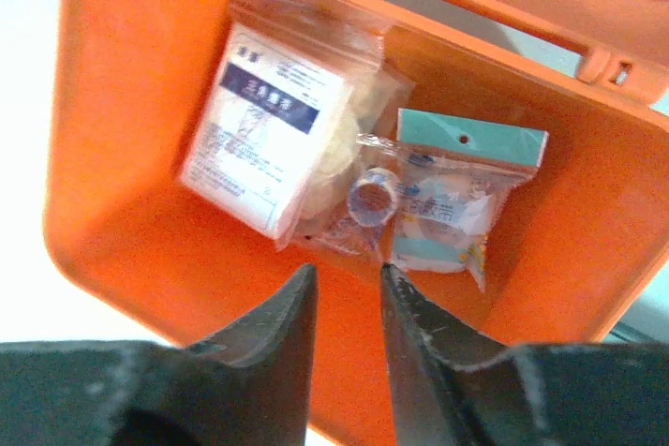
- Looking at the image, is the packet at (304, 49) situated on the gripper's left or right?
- left
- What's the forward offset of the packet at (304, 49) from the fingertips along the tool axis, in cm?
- approximately 11.3 cm
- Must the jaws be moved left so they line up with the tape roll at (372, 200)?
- nope
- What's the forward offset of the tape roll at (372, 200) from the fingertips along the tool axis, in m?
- approximately 0.078 m
